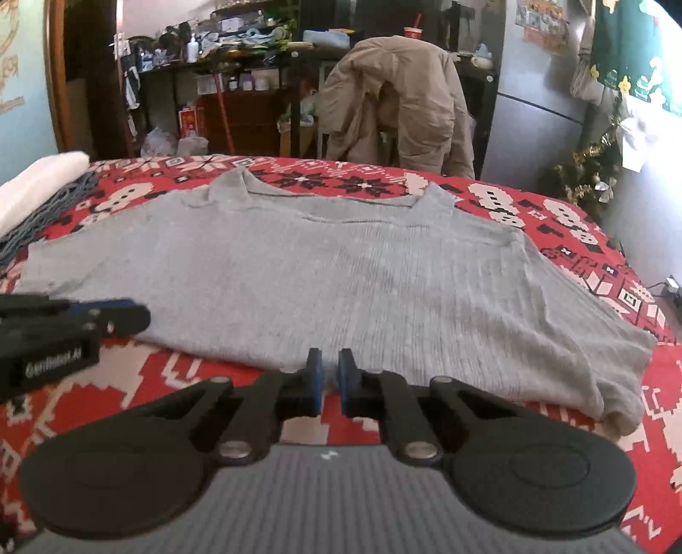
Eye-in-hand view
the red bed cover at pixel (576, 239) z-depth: 0.313 m
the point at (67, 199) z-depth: 0.332 m
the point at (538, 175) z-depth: 1.286 m
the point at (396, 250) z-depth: 0.253 m
